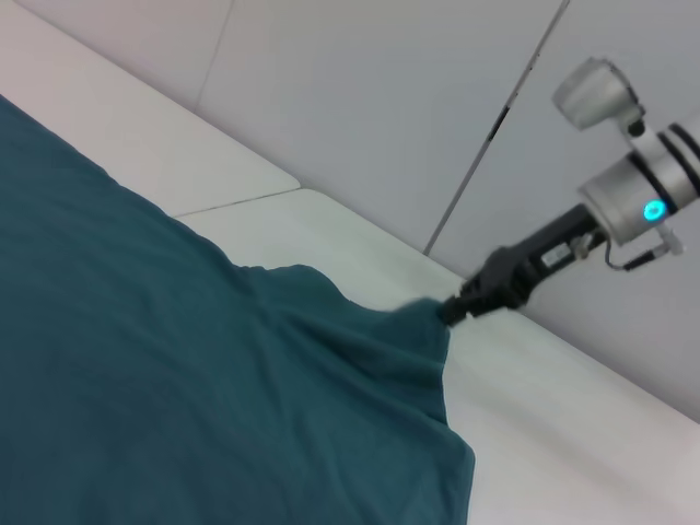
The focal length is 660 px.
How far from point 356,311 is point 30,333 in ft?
0.918

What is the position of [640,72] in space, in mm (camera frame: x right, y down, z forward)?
(306, -199, 692)

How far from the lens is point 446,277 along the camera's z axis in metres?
0.801

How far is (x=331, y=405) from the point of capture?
464mm

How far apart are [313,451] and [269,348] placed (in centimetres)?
9.8

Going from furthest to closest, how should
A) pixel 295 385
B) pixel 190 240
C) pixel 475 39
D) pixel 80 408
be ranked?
pixel 475 39 > pixel 190 240 > pixel 295 385 > pixel 80 408

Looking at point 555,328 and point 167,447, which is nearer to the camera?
point 167,447

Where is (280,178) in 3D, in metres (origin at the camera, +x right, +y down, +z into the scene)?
(-0.079, -0.111, 0.849)

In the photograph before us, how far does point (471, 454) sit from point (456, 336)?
19.9cm

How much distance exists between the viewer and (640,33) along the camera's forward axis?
68.3 cm

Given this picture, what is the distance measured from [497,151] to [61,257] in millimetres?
495

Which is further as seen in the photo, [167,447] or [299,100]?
[299,100]

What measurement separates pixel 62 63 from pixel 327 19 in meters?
0.342

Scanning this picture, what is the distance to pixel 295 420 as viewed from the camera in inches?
17.02

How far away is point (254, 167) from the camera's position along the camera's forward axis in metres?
0.837

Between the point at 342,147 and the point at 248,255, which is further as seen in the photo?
the point at 342,147

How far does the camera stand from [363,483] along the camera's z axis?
0.410m

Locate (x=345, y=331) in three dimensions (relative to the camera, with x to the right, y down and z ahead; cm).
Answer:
(0.2, 5.2, 52.6)

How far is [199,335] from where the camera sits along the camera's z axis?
1.529ft

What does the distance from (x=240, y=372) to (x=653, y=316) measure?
513mm

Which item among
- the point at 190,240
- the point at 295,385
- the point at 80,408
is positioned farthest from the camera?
the point at 190,240

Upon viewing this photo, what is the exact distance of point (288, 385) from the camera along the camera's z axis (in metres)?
0.460

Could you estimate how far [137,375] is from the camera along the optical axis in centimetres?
40.4
